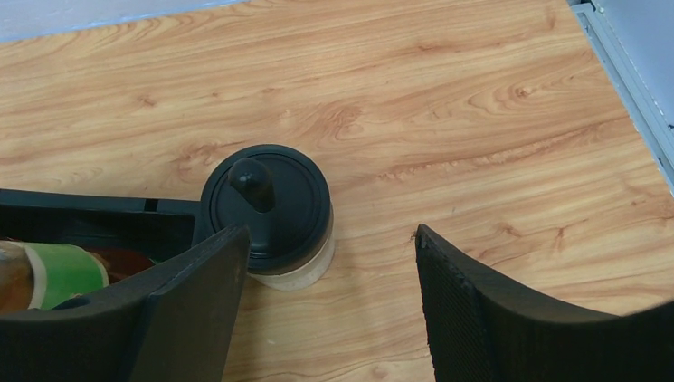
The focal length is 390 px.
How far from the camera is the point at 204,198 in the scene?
7.34 inches

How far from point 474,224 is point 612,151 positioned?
0.137 meters

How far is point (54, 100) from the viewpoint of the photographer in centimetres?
32.5

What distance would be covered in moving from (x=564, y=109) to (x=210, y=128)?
0.299 metres

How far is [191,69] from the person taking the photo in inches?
13.24

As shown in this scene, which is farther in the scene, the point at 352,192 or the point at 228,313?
the point at 352,192

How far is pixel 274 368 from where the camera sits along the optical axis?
262 millimetres

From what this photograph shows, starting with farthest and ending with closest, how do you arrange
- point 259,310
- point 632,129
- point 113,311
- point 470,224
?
point 632,129
point 470,224
point 259,310
point 113,311

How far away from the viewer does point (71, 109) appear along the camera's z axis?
32.3 cm

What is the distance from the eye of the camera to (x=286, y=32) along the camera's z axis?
349 millimetres

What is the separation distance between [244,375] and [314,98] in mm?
216

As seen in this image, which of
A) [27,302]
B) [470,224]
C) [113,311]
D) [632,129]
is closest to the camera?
[113,311]

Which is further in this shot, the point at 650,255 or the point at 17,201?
the point at 650,255

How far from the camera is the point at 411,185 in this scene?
0.303 meters

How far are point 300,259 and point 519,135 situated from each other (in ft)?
0.745

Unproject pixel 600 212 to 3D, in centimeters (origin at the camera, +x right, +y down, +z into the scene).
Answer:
(20.5, 1.7, 29.7)

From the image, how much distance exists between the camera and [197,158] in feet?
1.015

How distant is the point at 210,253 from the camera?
0.113 m

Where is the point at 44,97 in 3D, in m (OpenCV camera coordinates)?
(-0.245, -0.079, 0.326)

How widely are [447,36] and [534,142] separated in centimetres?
12.3

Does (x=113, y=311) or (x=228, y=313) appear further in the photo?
(x=228, y=313)

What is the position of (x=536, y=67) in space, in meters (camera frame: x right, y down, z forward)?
(0.178, -0.110, 0.339)

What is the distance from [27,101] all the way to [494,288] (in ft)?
1.282
